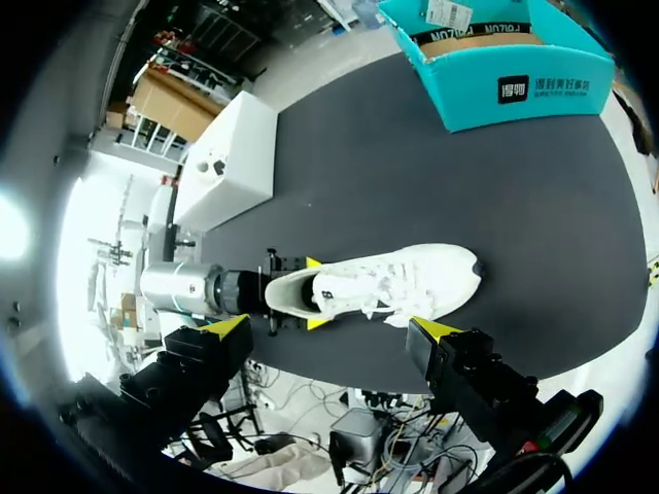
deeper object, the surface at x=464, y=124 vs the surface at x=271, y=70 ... surface at x=271, y=70
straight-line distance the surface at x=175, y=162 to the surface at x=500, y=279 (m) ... 5.477
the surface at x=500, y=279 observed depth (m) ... 0.226
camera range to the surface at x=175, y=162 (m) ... 3.761
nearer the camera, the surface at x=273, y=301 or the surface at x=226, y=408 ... surface at x=273, y=301
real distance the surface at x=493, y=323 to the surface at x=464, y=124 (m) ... 0.302
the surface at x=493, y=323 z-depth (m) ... 0.221
